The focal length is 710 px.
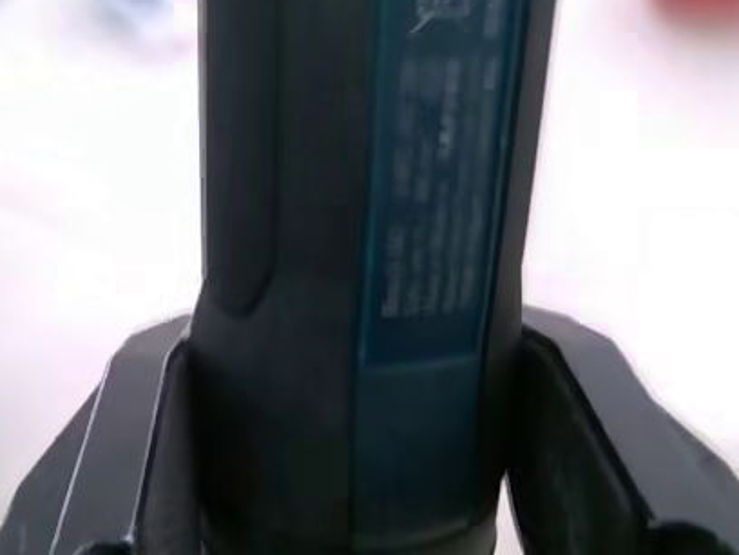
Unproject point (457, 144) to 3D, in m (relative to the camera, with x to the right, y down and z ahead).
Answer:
(0.008, -0.012, 0.065)

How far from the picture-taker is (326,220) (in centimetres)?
6.4

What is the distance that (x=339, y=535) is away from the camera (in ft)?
0.24

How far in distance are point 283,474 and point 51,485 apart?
0.076ft

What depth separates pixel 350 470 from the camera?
7.2 cm

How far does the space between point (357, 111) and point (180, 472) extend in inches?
1.61

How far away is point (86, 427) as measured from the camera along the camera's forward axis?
66mm

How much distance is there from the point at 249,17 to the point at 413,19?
1.5cm

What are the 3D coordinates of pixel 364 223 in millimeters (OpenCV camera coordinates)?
(-1, -5, 64)

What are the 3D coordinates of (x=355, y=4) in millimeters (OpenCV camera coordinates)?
(-1, -22, 59)

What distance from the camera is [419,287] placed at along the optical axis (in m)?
0.07

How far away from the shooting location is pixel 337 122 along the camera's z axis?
6.2 cm

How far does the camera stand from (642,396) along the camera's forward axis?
7.2cm

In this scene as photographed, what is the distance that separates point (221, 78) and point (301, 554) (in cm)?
5.0

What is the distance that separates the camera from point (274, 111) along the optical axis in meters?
0.06

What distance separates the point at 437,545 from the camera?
7.8 cm

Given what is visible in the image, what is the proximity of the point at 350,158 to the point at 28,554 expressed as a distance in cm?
4.2
